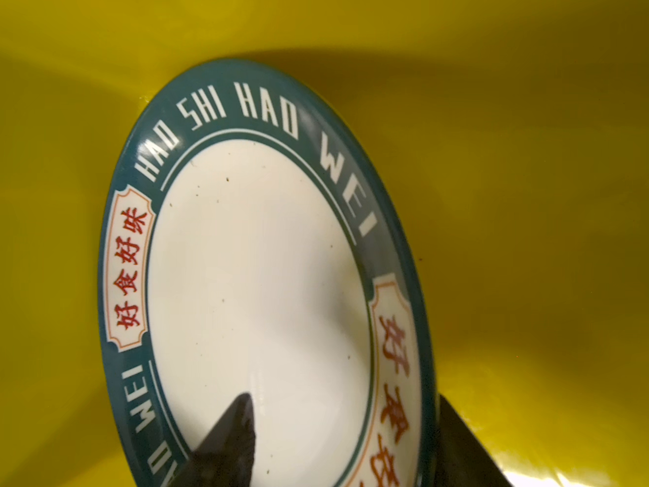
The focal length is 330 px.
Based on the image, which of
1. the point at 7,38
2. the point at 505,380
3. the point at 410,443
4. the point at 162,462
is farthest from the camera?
the point at 162,462

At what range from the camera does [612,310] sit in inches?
3.81

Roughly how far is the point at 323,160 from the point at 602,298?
0.094m

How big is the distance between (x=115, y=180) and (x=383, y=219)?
16.0 cm

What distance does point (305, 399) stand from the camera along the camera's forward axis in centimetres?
13.1

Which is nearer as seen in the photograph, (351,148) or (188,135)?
(351,148)

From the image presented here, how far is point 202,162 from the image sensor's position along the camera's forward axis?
151mm

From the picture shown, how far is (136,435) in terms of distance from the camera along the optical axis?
18.5cm

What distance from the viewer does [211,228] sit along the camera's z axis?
0.157 meters

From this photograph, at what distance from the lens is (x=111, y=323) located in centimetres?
19.4

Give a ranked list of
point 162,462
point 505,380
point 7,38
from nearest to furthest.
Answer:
point 505,380, point 7,38, point 162,462

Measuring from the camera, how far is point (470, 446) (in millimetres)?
75

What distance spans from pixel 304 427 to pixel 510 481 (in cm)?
8.4

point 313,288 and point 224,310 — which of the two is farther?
point 224,310

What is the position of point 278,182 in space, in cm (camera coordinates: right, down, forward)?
(-1.7, -2.2, 12.4)

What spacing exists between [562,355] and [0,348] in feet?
0.785

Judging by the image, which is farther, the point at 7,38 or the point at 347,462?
the point at 7,38

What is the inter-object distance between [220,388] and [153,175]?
10.4 cm

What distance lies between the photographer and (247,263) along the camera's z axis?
0.143 meters

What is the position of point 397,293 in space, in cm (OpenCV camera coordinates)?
(1.9, 1.2, 8.6)

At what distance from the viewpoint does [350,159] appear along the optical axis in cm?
8.9

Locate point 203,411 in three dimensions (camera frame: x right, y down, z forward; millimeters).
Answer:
(-60, 78, 172)

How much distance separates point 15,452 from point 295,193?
0.630 ft
